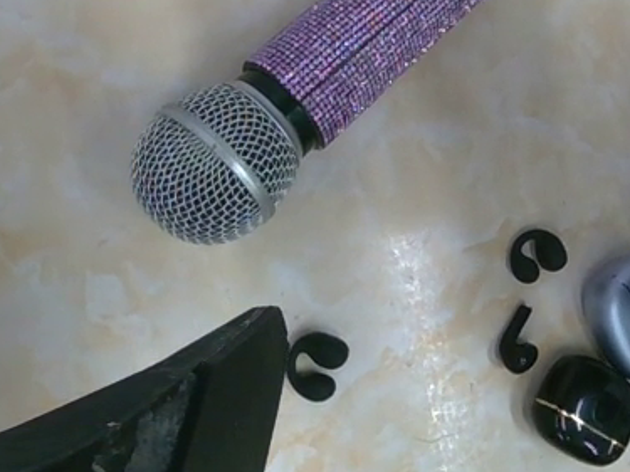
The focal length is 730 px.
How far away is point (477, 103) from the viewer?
317mm

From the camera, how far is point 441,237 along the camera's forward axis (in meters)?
0.313

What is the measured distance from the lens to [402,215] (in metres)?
0.308

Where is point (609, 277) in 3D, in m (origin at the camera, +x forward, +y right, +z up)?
(0.320, 0.136, -0.020)

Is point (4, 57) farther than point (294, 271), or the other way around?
point (294, 271)

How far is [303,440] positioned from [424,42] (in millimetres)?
164

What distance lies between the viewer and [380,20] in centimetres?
26.1

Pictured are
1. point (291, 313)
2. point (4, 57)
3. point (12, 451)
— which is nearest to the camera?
point (12, 451)

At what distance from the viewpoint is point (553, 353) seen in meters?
0.330

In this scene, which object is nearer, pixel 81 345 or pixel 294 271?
pixel 81 345

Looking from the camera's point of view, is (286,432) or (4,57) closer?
(4,57)

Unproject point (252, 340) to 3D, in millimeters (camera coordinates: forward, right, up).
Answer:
(132, -10, -18)

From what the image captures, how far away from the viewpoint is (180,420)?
0.337ft

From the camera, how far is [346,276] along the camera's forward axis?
0.302 metres

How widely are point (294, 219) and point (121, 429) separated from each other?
0.683 feet

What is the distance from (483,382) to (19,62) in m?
0.219

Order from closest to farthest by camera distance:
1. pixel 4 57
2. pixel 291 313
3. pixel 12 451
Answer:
pixel 12 451 < pixel 4 57 < pixel 291 313

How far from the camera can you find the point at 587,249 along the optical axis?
0.335 metres

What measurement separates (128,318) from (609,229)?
0.220 metres

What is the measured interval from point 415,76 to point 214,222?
4.60 inches

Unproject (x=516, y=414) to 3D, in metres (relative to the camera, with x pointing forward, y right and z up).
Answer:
(0.325, 0.093, -0.083)

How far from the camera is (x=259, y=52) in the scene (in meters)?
0.260

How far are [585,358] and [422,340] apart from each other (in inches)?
3.09
